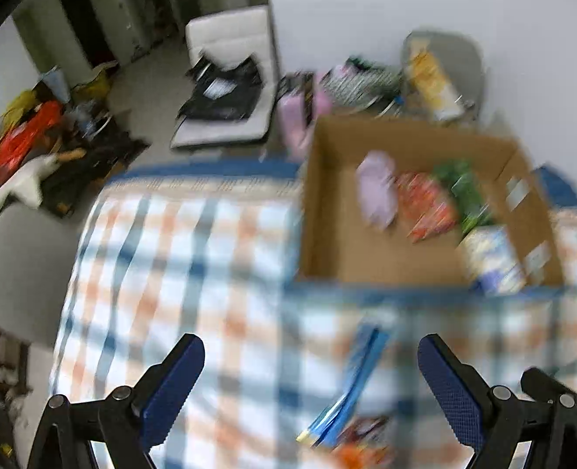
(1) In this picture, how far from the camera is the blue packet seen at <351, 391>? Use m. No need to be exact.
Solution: I'd estimate 0.27 metres.
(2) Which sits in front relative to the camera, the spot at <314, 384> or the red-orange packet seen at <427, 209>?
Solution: That would be the spot at <314, 384>.
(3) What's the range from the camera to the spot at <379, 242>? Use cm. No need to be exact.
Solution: About 37 centimetres.
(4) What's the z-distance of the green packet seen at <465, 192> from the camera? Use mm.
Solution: I'd say 334 millimetres.
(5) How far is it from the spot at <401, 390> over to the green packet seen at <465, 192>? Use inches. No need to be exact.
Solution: Roughly 12 inches in a straight line.
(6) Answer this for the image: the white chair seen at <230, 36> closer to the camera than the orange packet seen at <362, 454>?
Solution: No
